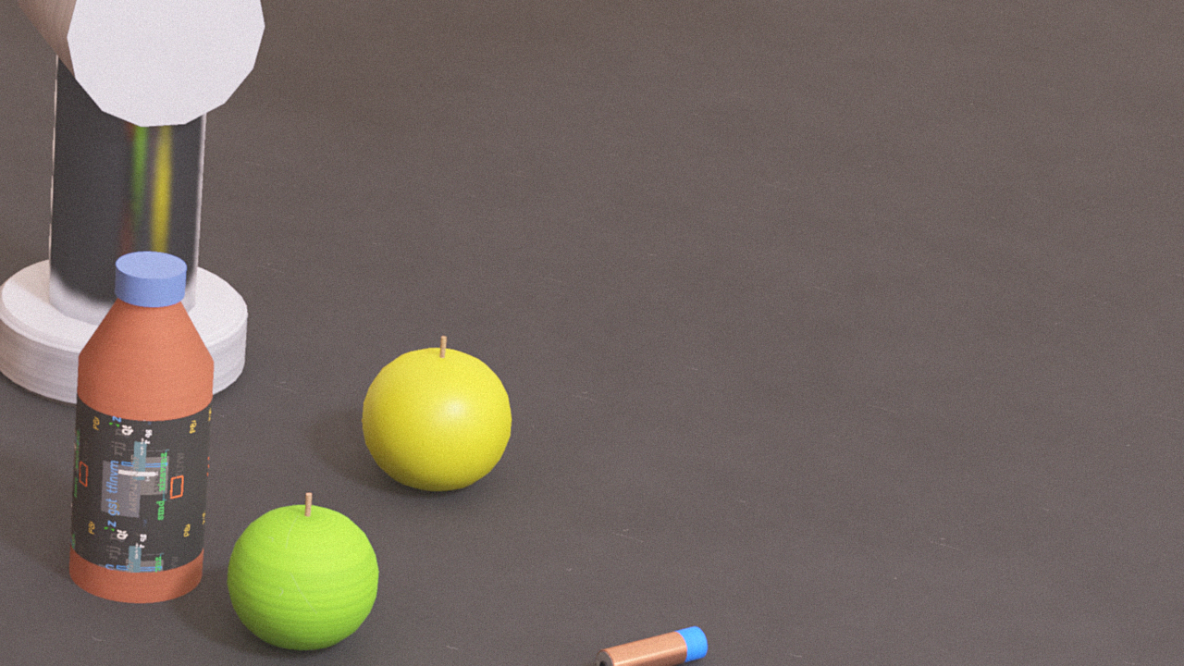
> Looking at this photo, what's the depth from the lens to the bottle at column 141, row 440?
1.57 m
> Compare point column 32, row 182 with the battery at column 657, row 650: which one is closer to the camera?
the battery at column 657, row 650
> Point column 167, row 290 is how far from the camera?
1.56 m
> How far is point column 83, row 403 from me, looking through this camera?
1.58 m
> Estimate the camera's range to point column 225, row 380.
1.80 m
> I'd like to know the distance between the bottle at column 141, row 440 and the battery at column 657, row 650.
0.24 m
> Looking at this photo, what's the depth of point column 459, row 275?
1.97 m
